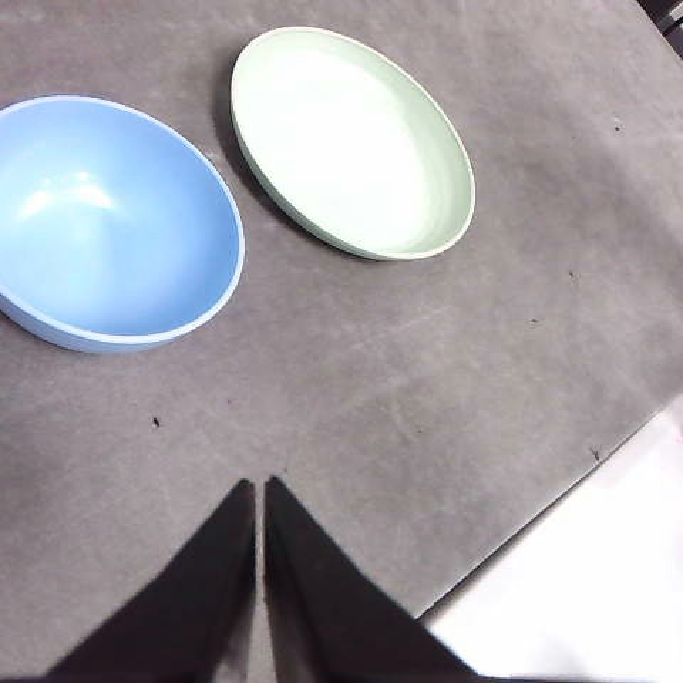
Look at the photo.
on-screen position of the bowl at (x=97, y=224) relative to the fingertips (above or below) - Above.
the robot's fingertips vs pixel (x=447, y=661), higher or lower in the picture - Higher.
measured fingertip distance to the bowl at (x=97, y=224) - 269 millimetres.
